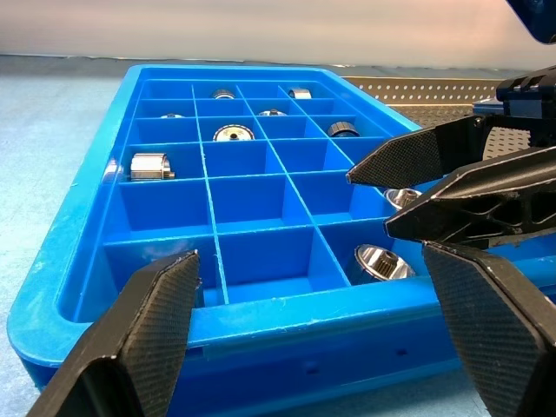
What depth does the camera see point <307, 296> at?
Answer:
0.107 m
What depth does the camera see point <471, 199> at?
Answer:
0.100 m
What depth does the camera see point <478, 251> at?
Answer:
0.084 m
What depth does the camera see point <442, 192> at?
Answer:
0.103 m
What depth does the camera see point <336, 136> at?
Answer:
0.294 m
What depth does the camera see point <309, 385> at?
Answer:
0.128 m
